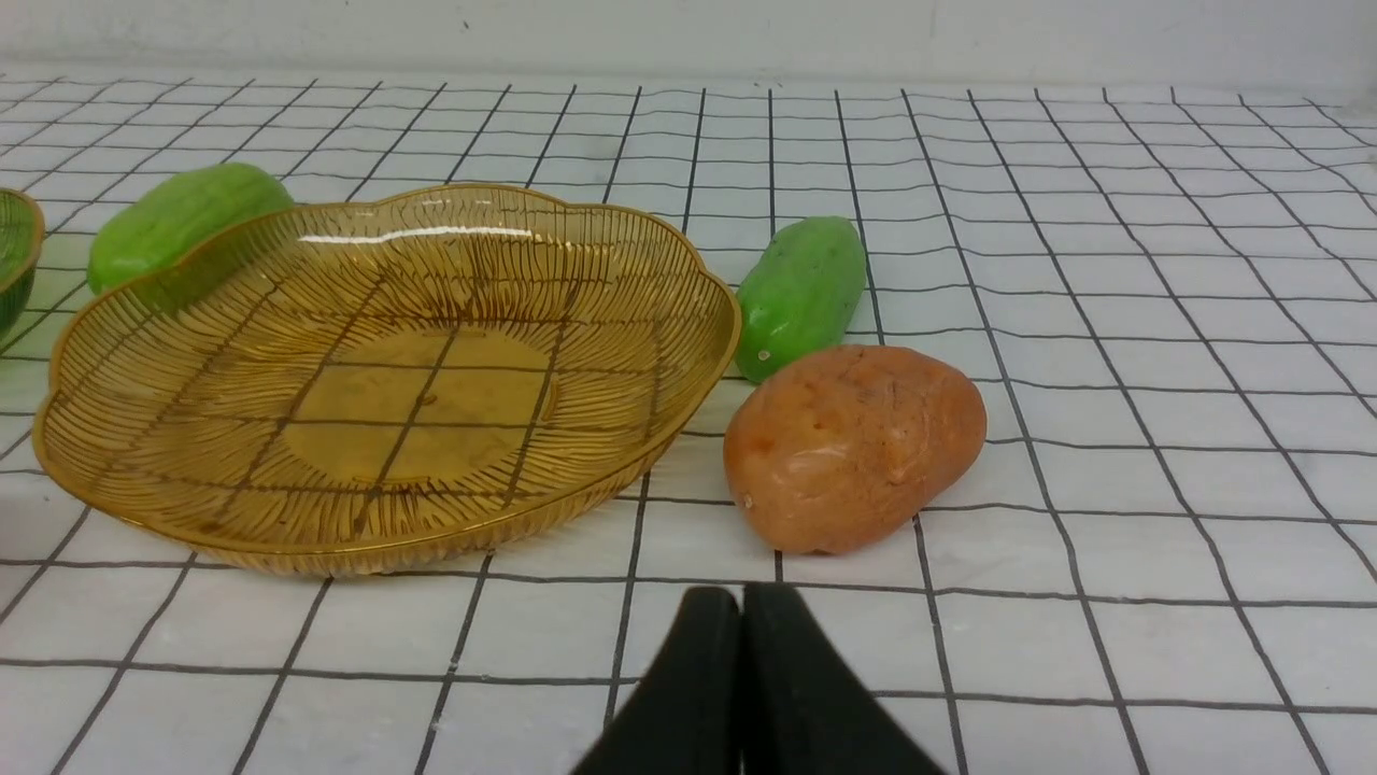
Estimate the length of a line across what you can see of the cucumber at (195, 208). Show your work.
Real size ≈ 8.6 cm
Opposite edges: (89, 259), (267, 174)
Size in pixels = √((267 - 89)² + (259 - 174)²) = 197 px
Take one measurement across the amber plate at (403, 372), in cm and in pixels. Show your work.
Real size ≈ 24.3 cm
Opposite edges: (34, 432), (739, 332)
Size in pixels = √((739 - 34)² + (432 - 332)²) = 712 px
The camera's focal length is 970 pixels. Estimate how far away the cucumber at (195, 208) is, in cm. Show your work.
Distance = focal length · real size / size in pixels = 970 · 8.6 / 197 = 42.3 cm
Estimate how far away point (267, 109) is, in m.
0.708
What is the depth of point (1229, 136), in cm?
66.2
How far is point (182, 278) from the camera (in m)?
0.419
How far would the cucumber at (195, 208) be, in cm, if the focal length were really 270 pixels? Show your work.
Distance = focal length · real size / size in pixels = 270 · 8.6 / 197 = 11.8 cm
